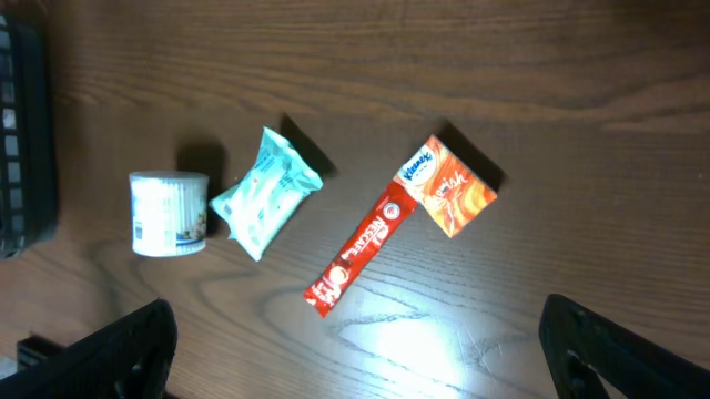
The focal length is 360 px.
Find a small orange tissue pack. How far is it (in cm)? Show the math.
Position in the image: (439, 182)
Endpoints: (414, 156), (474, 216)
Size in the image = √((474 − 414)² + (216 − 156)²) = 85 px
Real size ≈ 6.9 cm
Distance from the camera = focal length × real size / size in the image = 360 × 6.9 / 85 = 29.2 cm
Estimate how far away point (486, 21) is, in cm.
30.4
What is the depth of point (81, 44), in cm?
49.5
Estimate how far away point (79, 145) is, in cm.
51.2
